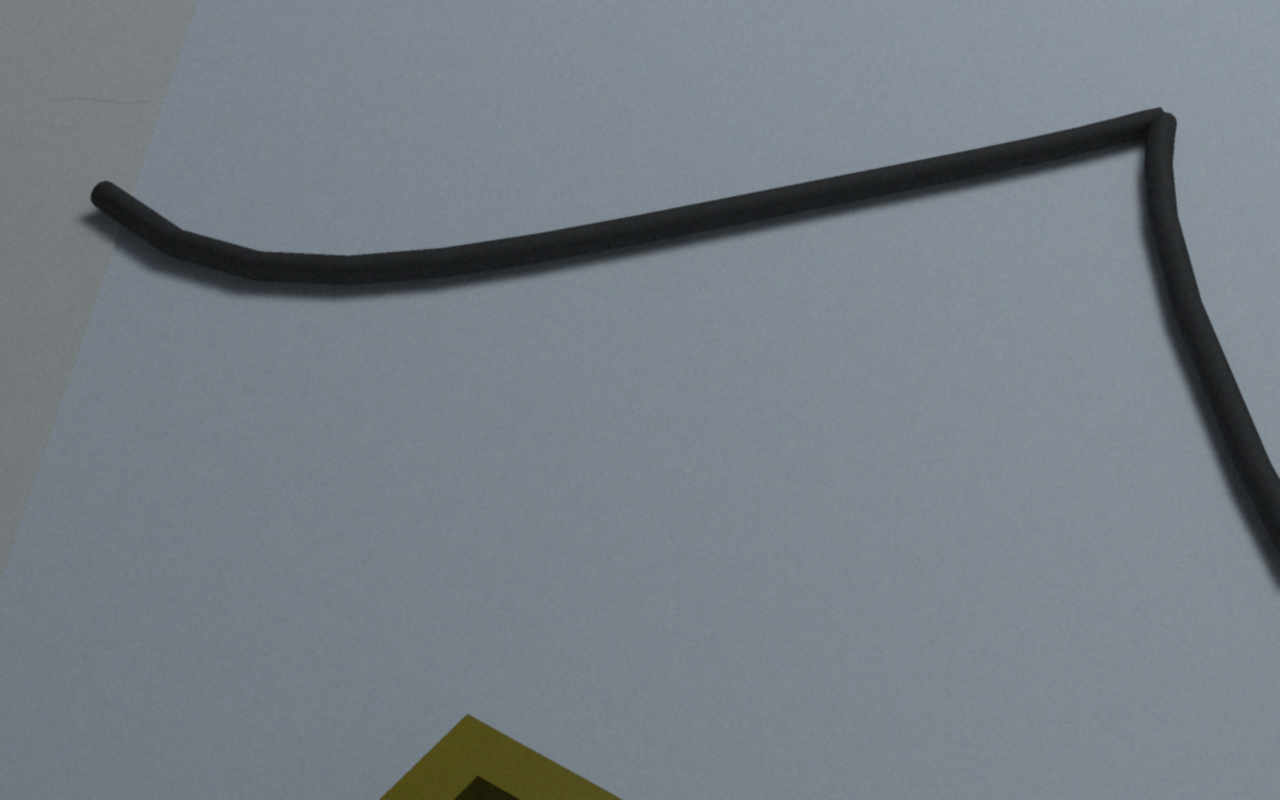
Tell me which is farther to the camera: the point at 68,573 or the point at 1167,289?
the point at 1167,289

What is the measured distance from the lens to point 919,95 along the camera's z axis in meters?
0.392

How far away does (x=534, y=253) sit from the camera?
34.0cm

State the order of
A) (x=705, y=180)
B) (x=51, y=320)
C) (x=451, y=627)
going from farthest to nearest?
(x=705, y=180), (x=51, y=320), (x=451, y=627)

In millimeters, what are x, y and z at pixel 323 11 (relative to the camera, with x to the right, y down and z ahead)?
(-63, -78, 411)

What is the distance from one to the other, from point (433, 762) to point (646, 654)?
44mm

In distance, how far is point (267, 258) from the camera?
1.096 ft

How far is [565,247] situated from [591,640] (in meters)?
0.088

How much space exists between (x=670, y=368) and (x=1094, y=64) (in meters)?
0.132

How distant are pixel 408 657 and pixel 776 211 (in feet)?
0.390

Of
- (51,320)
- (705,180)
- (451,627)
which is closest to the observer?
(451,627)

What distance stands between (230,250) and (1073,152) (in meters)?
0.152

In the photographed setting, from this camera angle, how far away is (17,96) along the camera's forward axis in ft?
1.249

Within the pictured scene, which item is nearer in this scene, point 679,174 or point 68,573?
point 68,573

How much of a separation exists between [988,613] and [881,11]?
0.571 ft

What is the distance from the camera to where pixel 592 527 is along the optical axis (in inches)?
11.55

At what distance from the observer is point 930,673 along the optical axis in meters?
0.273

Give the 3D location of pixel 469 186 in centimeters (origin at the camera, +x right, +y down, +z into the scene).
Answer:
(-3.0, -3.8, 36.2)

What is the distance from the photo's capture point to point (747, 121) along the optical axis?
383 millimetres

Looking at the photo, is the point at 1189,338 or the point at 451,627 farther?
the point at 1189,338

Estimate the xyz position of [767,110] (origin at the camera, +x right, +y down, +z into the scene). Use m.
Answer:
(0.024, -0.054, 0.386)

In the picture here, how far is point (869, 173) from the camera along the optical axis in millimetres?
360

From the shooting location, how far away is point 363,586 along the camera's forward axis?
282 mm
